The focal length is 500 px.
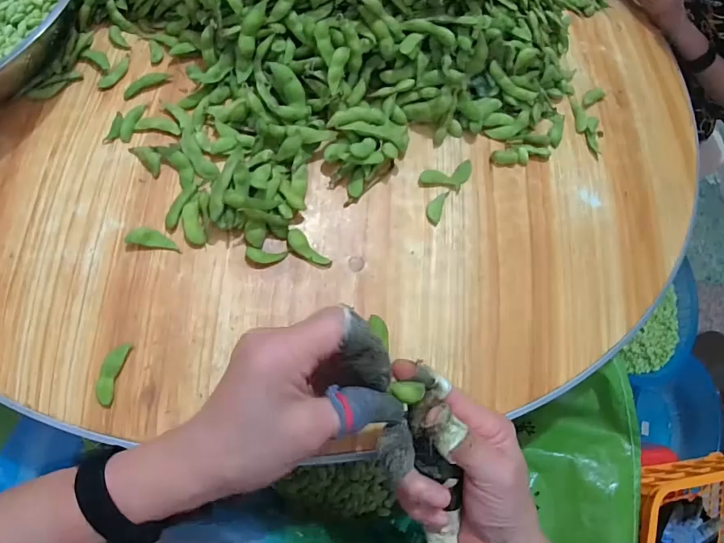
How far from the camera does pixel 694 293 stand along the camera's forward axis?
0.914m

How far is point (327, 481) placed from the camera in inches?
19.22

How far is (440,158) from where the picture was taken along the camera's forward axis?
431 millimetres

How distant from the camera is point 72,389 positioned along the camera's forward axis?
0.304 meters

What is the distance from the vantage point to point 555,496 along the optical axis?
482mm

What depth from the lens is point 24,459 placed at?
0.388m

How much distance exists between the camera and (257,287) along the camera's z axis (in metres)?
0.359

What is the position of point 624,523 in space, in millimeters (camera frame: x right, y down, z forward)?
(311, 265, 452)

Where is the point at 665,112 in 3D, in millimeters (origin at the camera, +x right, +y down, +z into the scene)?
(407, -229, 549)

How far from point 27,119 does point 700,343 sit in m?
1.698

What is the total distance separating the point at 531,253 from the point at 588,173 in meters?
0.131

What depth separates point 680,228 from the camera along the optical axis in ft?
1.605

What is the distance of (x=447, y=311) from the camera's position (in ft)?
1.277

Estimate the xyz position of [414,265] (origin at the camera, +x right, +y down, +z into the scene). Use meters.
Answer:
(0.042, -0.005, 0.394)

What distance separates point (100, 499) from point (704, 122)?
43.28 inches
